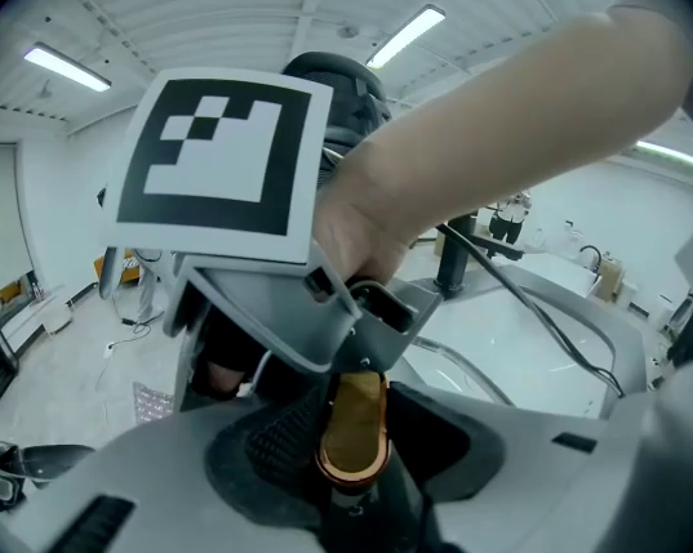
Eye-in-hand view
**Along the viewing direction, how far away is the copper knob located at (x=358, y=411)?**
6.9 cm

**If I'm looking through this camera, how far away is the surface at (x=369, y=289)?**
10.8 cm

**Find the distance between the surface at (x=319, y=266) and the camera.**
6.7 cm

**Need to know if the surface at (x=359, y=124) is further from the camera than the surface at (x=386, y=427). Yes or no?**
Yes

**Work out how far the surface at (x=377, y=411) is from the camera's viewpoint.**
6.9 cm

